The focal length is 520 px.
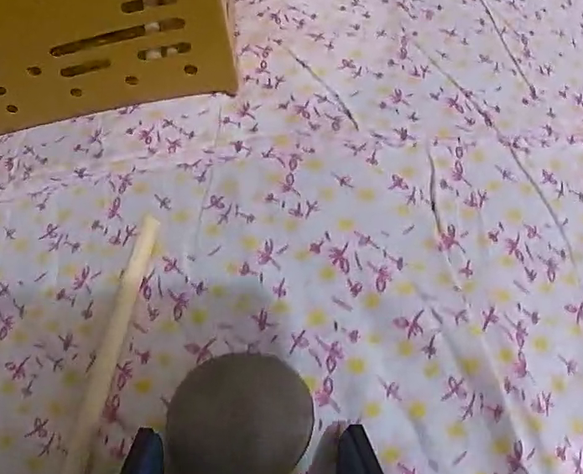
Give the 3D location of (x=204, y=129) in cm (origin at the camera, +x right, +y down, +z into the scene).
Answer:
(-3.0, -3.8, 17.7)

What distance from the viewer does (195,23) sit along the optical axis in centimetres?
16.4

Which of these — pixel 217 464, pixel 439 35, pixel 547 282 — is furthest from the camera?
pixel 439 35

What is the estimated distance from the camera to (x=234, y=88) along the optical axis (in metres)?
0.188

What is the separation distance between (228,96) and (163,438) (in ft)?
0.401

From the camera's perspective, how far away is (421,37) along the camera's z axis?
7.77 inches

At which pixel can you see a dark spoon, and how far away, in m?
(236, 426), 0.110 m

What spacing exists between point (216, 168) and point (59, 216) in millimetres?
54

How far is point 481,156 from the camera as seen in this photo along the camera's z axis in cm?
16.2

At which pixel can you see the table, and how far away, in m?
(580, 249), 0.142 m

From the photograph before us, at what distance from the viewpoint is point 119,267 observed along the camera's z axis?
0.484 ft

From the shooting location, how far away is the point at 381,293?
0.452ft

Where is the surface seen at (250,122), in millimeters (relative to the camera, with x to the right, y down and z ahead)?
(-14, -40, 177)

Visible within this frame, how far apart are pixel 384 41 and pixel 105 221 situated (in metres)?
0.127

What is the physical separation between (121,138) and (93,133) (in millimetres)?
13

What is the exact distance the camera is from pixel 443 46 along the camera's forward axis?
19.4cm

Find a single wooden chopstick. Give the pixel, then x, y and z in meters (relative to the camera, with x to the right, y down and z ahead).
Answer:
(111, 358), at (-0.049, 0.032, 0.131)

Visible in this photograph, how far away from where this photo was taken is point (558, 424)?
0.115 metres

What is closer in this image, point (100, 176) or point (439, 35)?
point (100, 176)

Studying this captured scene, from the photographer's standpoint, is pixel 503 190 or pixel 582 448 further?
pixel 503 190
